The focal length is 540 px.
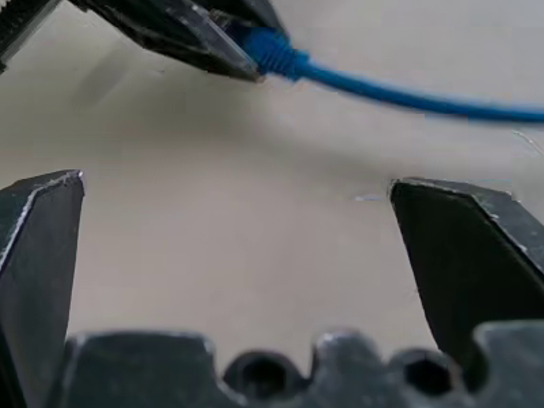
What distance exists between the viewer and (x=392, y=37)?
0.566 feet

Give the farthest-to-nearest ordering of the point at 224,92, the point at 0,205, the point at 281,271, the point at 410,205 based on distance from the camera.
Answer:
the point at 224,92, the point at 281,271, the point at 410,205, the point at 0,205

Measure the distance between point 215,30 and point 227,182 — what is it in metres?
0.047

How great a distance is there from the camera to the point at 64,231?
0.275 feet

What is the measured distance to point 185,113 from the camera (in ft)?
0.609

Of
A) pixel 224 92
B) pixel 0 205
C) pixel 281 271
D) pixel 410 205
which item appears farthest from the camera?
pixel 224 92

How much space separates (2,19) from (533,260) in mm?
160

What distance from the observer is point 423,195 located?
9.6cm

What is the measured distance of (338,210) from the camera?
154mm

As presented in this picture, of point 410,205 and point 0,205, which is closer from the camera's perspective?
point 0,205

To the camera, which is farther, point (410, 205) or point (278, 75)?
point (278, 75)

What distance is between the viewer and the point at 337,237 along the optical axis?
0.150m

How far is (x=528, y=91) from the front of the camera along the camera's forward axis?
15.2 cm

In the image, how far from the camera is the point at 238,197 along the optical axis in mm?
166

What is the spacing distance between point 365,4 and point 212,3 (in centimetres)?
5.2

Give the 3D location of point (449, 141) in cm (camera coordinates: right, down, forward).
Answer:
(4.8, -1.7, 15.1)

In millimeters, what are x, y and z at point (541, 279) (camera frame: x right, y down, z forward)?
(32, 9, 69)

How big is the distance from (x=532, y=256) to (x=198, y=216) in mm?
111

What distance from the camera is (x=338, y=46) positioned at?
6.96 inches

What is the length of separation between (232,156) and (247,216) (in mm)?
22

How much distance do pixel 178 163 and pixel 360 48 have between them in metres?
0.070

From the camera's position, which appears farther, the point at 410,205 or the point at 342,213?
the point at 342,213

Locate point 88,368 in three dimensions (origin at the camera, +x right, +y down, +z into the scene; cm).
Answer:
(-1.7, 1.5, 4.9)
